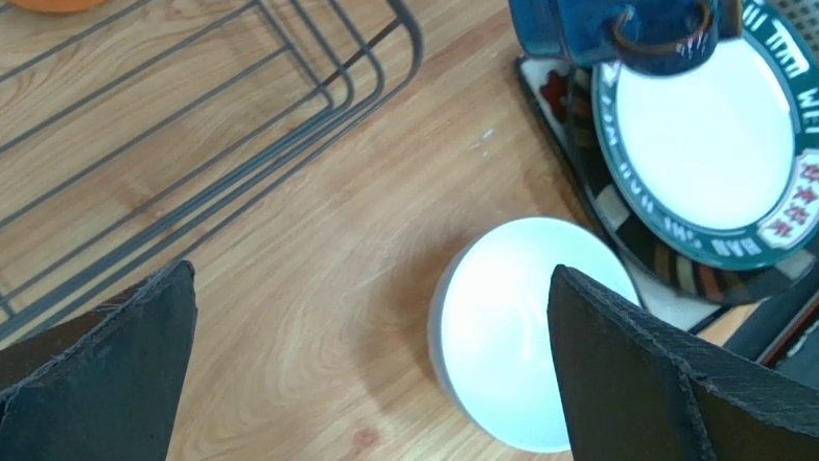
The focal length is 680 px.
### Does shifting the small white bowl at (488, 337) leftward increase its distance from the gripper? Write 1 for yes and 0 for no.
0

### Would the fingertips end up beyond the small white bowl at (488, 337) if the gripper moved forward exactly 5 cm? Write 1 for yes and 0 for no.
0

